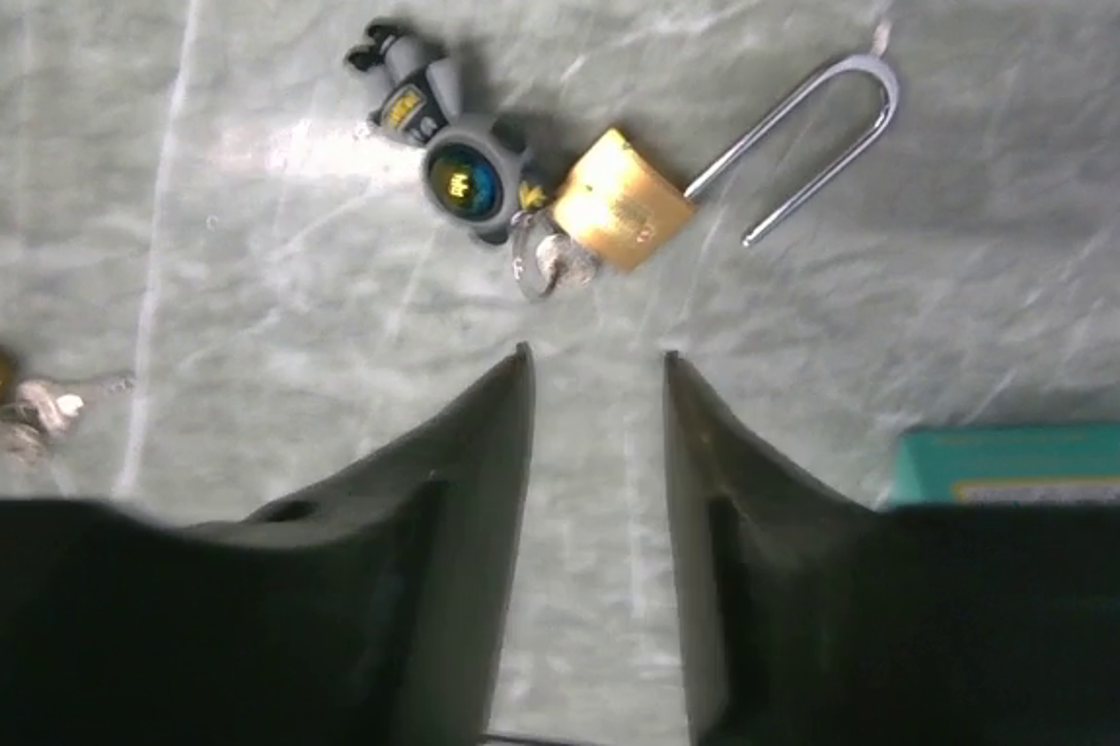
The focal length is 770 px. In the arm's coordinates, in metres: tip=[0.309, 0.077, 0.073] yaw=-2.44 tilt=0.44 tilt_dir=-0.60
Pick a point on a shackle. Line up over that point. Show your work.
Shackle: at (865, 63)
Where the gripper would land: (629, 262)
Gap right in the image ≈ 0.054 m
Gap up in the image ≈ 0.049 m
Image right, in the arm's axes = (cos(yaw), sin(yaw)) = (cos(-2.44), sin(-2.44)) = (-0.764, -0.645)
Image up, in the arm's axes = (-sin(yaw), cos(yaw)) = (0.645, -0.764)
Move = gap right · image right + gap up · image up = 0.054 · (-0.764, -0.645) + 0.049 · (0.645, -0.764) = (-0.010, -0.072) m
Goal = tip + move = (0.309, 0.077) + (-0.010, -0.072) = (0.299, 0.005) m
Length of the move = √((-0.010)² + (-0.072)²) = 0.073 m
Lined up before moving (within 0.02 m)? 0.073 ≥ 0.02, so no
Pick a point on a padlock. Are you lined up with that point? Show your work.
Padlock: at (614, 205)
Where the gripper would land: (629, 262)
Gap right in the image ≈ -0.003 m
Gap up in the image ≈ 0.015 m
Image right, in the arm's axes = (cos(yaw), sin(yaw)) = (cos(-2.44), sin(-2.44)) = (-0.764, -0.645)
Image up, in the arm's axes = (-sin(yaw), cos(yaw)) = (0.645, -0.764)
Move = gap right · image right + gap up · image up = -0.003 · (-0.764, -0.645) + 0.015 · (0.645, -0.764) = (0.012, -0.010) m
Goal = tip + move = (0.309, 0.077) + (0.012, -0.010) = (0.321, 0.067) m
Length of the move = √(0.012² + (-0.010)²) = 0.016 m
Lined up (within 0.02 m)? 0.016 < 0.02, so yes
